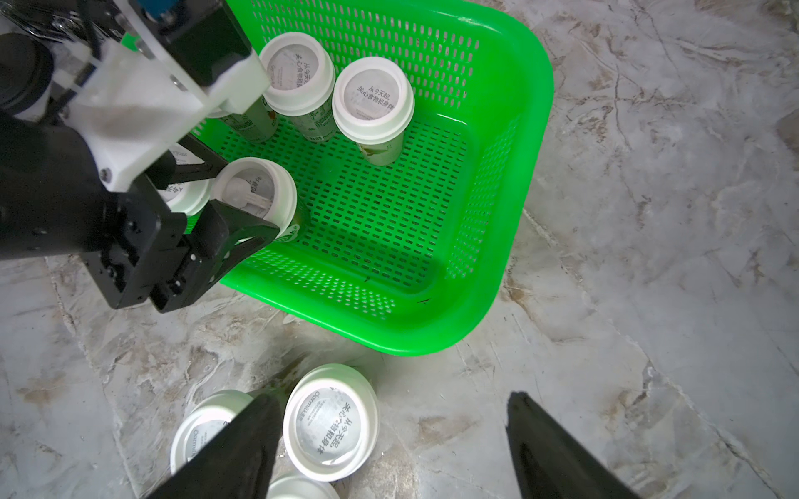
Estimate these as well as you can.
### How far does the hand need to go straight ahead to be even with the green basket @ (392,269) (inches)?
7.4in

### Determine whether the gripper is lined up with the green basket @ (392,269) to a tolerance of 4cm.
Nope

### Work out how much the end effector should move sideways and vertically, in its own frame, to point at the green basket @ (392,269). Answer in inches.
Left 0.1in; down 2.4in

